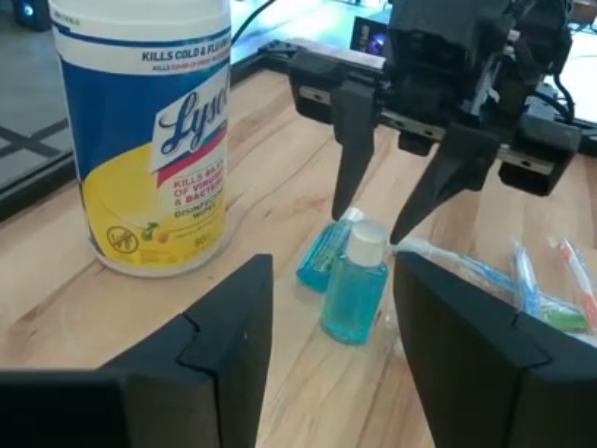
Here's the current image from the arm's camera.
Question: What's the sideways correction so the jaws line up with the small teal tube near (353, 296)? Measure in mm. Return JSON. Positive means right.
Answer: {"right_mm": 26}

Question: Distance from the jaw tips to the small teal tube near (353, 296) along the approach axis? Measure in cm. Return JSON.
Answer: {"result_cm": 16.7}

